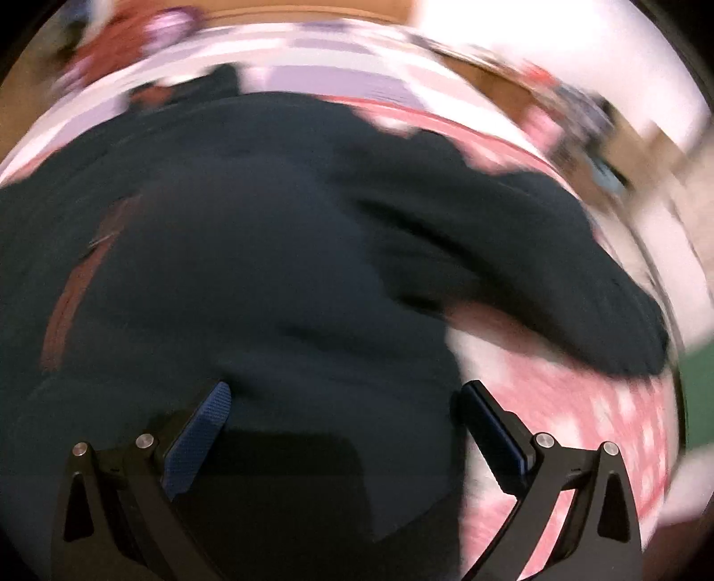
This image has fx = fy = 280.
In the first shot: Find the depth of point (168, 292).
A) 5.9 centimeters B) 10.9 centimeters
B
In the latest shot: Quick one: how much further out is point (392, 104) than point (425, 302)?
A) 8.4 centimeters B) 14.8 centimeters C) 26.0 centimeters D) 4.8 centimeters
C
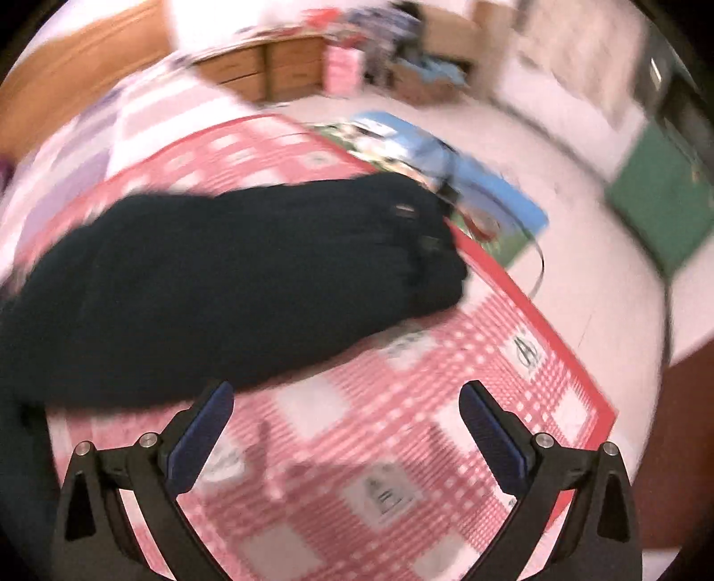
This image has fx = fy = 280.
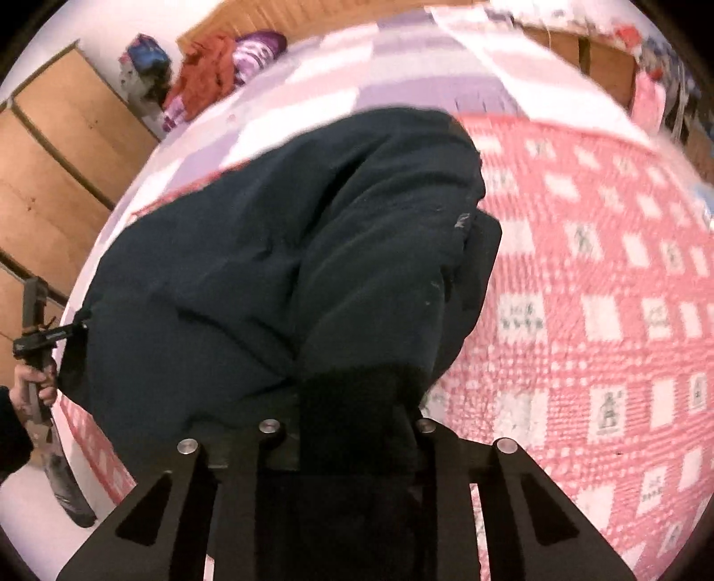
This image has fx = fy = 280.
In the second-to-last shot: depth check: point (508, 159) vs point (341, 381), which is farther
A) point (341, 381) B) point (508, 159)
B
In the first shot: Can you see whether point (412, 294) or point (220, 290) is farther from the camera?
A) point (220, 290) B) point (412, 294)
B
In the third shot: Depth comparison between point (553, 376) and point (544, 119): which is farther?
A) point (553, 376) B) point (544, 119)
B
